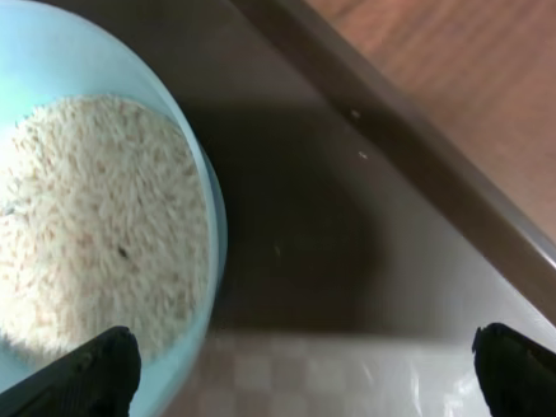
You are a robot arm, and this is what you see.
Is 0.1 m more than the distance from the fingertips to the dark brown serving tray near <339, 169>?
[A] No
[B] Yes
B
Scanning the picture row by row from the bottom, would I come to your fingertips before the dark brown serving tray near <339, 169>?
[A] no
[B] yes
B
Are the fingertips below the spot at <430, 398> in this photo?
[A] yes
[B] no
B
